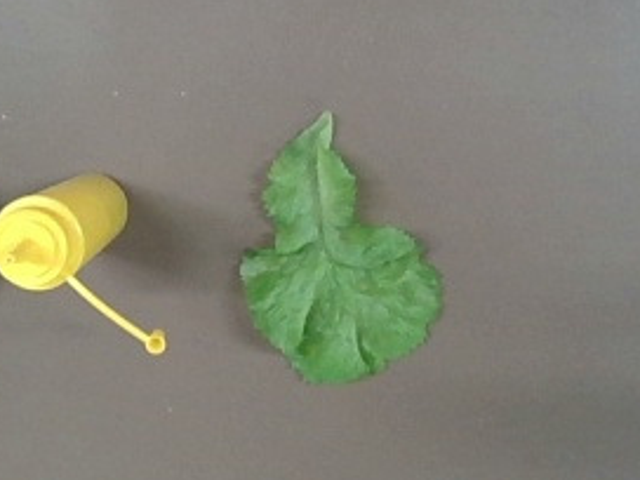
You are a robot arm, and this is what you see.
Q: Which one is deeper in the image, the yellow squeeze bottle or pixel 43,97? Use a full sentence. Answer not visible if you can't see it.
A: Of pixel 43,97 and the yellow squeeze bottle, the one sitting further away is pixel 43,97.
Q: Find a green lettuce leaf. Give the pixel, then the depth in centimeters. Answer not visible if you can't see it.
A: 337,274, 58.2 centimetres
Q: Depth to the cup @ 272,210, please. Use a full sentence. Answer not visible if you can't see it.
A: not visible
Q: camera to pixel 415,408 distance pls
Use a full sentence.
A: The scene depth at pixel 415,408 is 61.3 centimetres.
